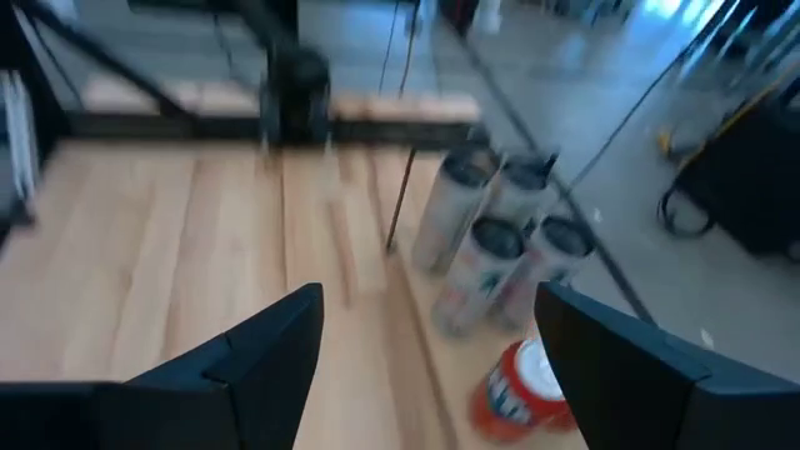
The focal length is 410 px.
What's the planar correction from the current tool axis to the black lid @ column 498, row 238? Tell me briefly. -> Go 3.2 in to the right and 3.4 in down.
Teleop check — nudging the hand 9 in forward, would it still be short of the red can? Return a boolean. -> false
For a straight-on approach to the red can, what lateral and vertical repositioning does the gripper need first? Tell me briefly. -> It needs 3.4 in to the right and 7.7 in down.
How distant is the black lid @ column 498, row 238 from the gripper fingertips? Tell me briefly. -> Approximately 11.0 in.
